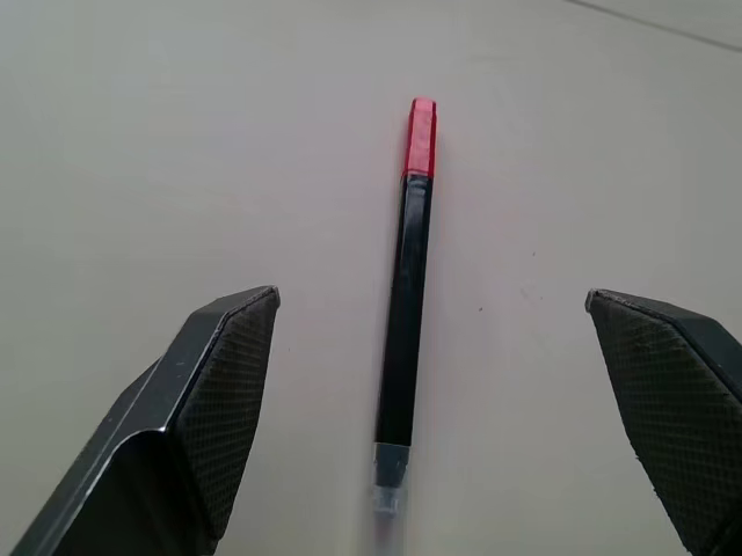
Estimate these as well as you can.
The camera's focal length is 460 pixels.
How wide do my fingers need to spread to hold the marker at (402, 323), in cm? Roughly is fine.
about 1 centimeter
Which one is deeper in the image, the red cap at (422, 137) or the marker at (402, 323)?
the red cap
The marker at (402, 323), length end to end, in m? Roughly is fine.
about 0.15 meters
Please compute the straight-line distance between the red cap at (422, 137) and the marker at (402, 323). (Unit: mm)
about 73 millimeters
